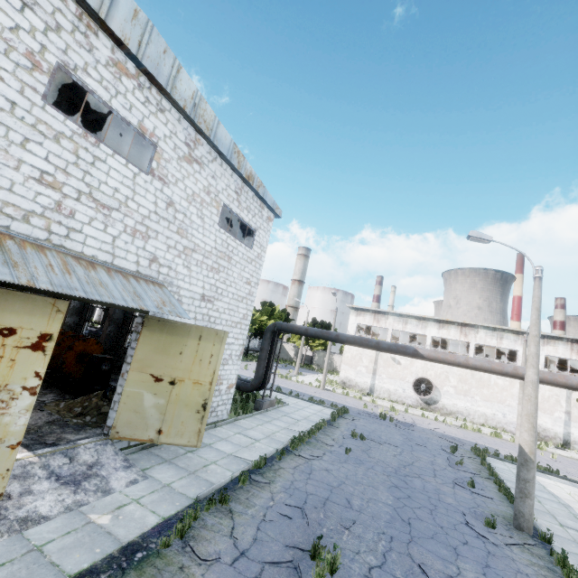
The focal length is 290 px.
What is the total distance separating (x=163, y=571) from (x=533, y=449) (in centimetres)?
1130

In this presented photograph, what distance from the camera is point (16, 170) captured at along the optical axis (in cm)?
614

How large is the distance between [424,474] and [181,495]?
34.0 feet

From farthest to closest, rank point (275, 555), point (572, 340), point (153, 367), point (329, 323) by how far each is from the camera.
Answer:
point (329, 323) > point (572, 340) > point (153, 367) > point (275, 555)

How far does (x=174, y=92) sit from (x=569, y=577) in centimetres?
1736

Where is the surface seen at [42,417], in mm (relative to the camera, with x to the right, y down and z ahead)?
(-7943, 4154, 9328)

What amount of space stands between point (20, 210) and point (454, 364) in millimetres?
16565

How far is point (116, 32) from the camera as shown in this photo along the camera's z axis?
7324 mm

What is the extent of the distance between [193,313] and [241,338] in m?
3.90

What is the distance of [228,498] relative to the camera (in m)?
7.42

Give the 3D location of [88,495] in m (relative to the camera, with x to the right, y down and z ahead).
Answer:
(-4.61, 4.73, 6.63)

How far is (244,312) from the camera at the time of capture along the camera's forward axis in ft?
48.2

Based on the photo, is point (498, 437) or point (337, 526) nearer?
point (337, 526)

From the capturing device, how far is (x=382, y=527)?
7.88 meters

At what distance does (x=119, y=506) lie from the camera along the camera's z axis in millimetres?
6562

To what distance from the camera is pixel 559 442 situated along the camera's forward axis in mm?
25547

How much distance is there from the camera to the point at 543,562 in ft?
25.8

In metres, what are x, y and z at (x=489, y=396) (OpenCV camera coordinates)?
(19.77, 10.58, 28.56)

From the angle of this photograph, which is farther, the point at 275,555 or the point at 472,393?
the point at 472,393

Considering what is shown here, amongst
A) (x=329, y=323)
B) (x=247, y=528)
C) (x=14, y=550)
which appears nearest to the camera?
(x=14, y=550)

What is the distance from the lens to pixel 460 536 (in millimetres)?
8289

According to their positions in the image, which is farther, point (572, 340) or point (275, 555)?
point (572, 340)

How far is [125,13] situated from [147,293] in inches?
289
